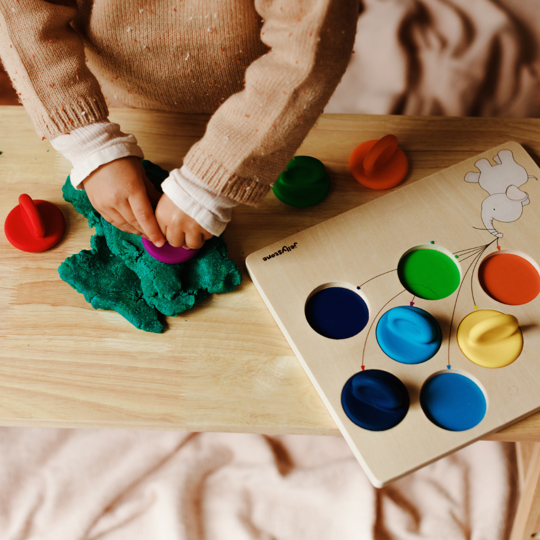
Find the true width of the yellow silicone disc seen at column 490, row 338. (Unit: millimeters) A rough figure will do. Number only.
59
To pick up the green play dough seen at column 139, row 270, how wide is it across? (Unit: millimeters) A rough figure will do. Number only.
159
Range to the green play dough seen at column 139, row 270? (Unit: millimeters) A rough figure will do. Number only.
696
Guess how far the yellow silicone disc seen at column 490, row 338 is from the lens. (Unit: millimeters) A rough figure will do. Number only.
636
